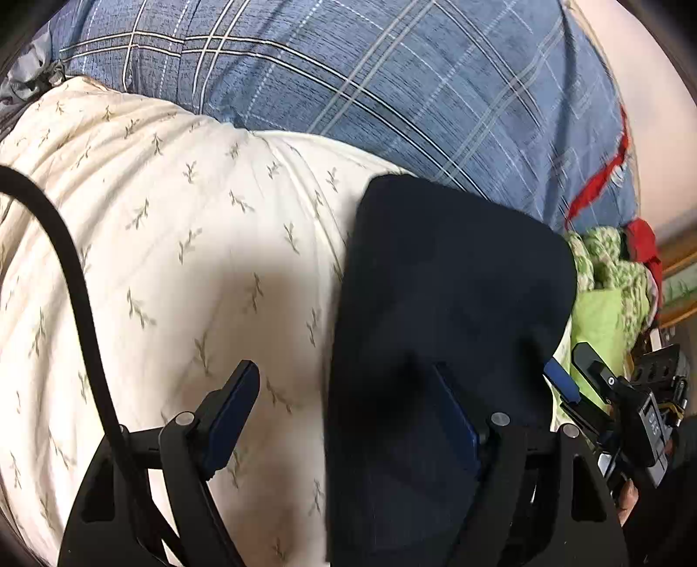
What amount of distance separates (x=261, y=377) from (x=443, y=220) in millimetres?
159

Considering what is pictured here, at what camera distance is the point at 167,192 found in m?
0.155

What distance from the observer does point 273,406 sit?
156 mm

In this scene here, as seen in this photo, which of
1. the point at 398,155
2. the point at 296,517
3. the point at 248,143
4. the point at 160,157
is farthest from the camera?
the point at 398,155

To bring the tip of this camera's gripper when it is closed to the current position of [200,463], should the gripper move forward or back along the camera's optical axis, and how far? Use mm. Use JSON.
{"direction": "back", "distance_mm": 73}

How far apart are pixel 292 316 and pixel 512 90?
360 millimetres

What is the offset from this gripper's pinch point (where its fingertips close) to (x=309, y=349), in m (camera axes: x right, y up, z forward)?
(-0.023, -0.004, 0.055)

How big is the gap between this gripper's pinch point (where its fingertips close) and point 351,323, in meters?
0.034

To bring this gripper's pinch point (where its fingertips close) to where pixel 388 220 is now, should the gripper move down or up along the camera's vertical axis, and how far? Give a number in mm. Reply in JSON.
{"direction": "up", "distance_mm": 84}

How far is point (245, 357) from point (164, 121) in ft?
0.746

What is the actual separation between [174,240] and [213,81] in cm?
17.4

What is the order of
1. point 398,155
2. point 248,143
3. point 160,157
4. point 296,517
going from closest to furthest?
point 296,517 → point 160,157 → point 248,143 → point 398,155

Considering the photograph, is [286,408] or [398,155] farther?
[398,155]

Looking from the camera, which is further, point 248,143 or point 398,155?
point 398,155

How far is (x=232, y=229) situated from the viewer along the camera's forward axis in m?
0.178

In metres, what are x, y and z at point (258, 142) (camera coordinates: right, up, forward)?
(-0.084, 0.148, 0.228)

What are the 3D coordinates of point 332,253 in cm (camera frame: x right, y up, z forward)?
(-0.9, 3.3, 22.1)

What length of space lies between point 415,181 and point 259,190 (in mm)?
125

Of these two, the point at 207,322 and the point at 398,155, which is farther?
the point at 398,155

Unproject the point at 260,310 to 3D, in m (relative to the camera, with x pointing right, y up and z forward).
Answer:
(-0.056, -0.011, 0.176)

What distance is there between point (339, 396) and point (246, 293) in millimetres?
90

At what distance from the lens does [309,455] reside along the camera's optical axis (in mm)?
155

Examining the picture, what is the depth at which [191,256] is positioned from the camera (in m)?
0.155

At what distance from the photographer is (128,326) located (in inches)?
4.74

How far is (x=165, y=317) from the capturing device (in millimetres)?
137

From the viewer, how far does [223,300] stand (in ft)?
0.534

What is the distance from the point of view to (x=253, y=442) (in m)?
0.139
